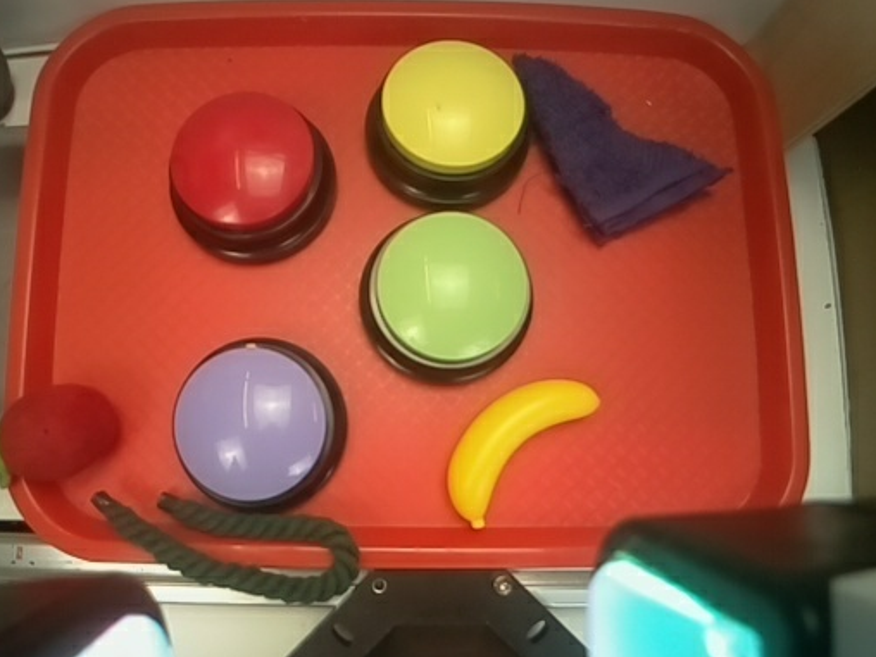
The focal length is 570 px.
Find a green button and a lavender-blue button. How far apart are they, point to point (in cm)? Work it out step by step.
Green button: at (450, 292), depth ~ 26.8 cm
Lavender-blue button: at (256, 419), depth ~ 26.1 cm
Difference across the image ~ 10.8 cm
Depth difference = 26.8 - 26.1 = 0.7 cm
Straight-line distance = sqrt(difference across the image**2 + depth difference**2) = sqrt(10.8**2 + 0.7**2) = 10.8 cm
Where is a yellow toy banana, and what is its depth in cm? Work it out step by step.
Location: (514, 437)
Edge pixels: (451, 501), (568, 380)
Span in the image = sqrt((568 - 451)**2 + (501 - 380)**2) = 168 px
Real span ~ 8.3 cm
Depth = focal length * real span / span in the image = 570 * 8.3 / 168 = 28.2 cm
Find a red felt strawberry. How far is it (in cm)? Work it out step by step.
Location: (57, 430)
Edge pixels: (17, 398), (56, 480)
Span in the image = sqrt((56 - 17)**2 + (480 - 398)**2) = 91 px
Real span ~ 4.2 cm
Depth = focal length * real span / span in the image = 570 * 4.2 / 91 = 26.3 cm
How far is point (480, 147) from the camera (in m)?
0.272
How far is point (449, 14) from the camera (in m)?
0.303
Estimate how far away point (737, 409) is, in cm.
30.1
